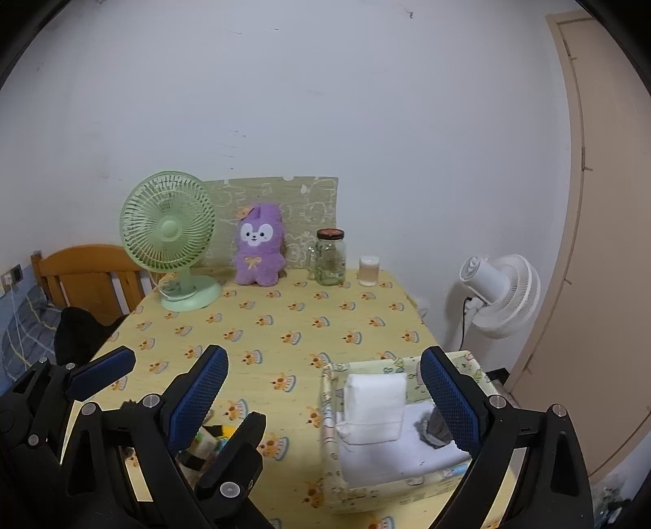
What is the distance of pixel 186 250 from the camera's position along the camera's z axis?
46.2cm

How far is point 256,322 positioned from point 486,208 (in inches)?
31.80

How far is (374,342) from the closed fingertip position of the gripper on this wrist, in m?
0.35

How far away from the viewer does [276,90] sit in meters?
0.54

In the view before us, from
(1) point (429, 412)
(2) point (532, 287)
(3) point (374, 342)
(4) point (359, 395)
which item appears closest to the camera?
(4) point (359, 395)

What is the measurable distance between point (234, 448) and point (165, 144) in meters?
0.80

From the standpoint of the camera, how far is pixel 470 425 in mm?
62

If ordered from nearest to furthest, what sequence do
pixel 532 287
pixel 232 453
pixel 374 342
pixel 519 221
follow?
pixel 232 453, pixel 374 342, pixel 532 287, pixel 519 221

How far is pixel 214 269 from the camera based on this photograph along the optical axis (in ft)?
2.38

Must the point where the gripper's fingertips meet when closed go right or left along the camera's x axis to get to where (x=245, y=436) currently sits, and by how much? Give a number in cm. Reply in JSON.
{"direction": "left", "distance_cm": 3.4}

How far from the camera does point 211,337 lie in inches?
17.65

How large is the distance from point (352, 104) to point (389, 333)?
0.60m

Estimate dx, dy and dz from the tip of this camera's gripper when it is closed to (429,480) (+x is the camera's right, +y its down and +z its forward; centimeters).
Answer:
(8.2, 12.1, 0.6)

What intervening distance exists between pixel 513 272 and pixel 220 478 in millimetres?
846

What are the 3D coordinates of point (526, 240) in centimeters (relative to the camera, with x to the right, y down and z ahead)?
(82.6, -15.7, 76.8)

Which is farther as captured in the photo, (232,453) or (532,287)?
(532,287)

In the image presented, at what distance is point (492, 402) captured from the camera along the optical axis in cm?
6.6

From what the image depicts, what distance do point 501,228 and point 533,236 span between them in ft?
0.71

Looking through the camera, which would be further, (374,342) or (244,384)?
(374,342)

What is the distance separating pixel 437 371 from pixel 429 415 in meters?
0.26

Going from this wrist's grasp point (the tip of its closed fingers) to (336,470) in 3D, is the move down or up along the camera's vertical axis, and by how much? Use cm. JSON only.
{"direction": "down", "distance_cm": 11.4}

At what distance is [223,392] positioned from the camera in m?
0.33

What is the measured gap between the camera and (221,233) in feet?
2.29

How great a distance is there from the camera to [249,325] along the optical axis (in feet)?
1.62

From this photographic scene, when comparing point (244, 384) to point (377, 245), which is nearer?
point (244, 384)

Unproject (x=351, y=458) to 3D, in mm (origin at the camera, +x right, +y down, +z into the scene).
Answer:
(33, 209, 236)

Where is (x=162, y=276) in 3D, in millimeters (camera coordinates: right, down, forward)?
(-528, -7, 702)
